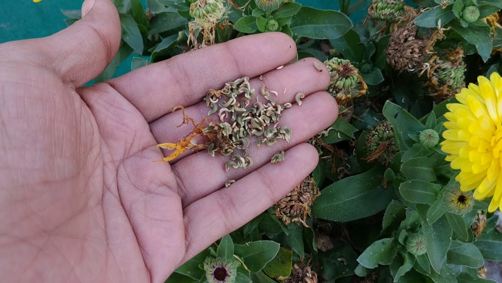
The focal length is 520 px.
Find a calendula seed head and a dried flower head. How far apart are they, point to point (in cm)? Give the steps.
Calendula seed head: at (381, 143), depth: about 24.2 cm
Dried flower head: at (297, 202), depth: about 23.3 cm
Difference across the image: about 4.7 cm
Depth difference = 24.2 - 23.3 = 0.9 cm
Distance = sqrt(difference across the image^2 + depth difference^2) = sqrt(4.7^2 + 0.9^2) = 4.8 cm
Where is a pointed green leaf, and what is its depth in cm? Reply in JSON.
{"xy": [353, 198], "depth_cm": 24.6}
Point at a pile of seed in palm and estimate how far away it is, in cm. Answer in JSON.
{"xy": [235, 123], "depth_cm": 24.1}
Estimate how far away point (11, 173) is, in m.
0.187
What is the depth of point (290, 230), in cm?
24.6
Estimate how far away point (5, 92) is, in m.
0.192
